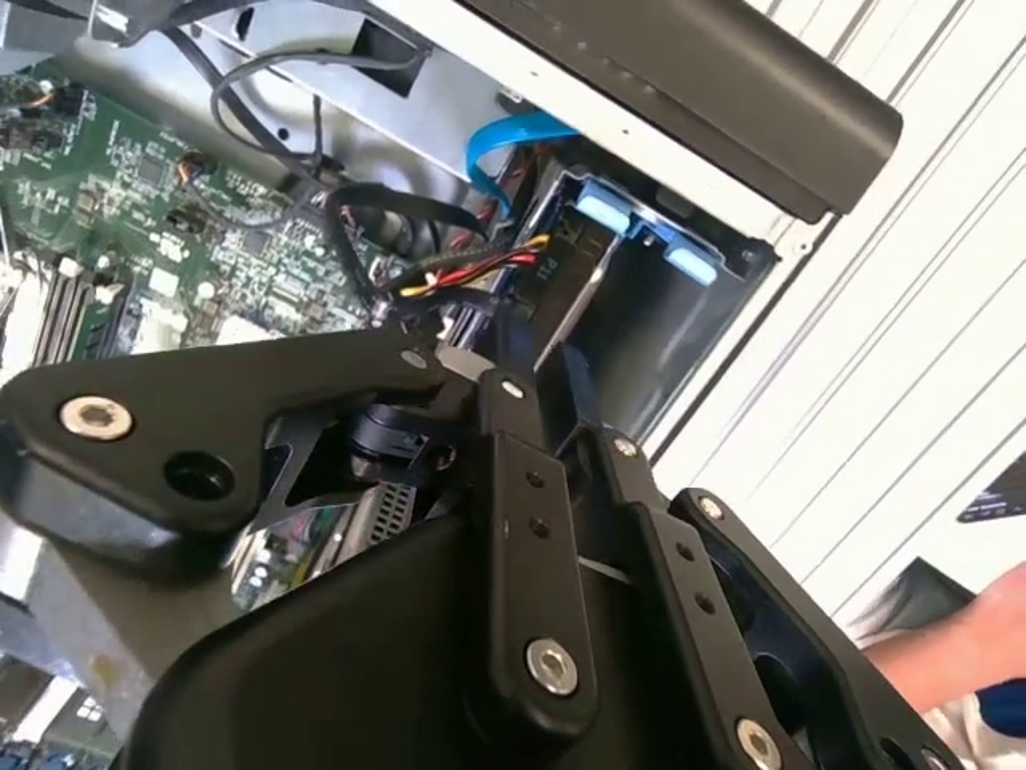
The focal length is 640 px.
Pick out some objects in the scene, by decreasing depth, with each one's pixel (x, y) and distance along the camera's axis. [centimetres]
green circuit board: [92, 190]; 32.2 cm
black cable: [180, 39]; 28.7 cm
black cable: [220, 92]; 23.2 cm

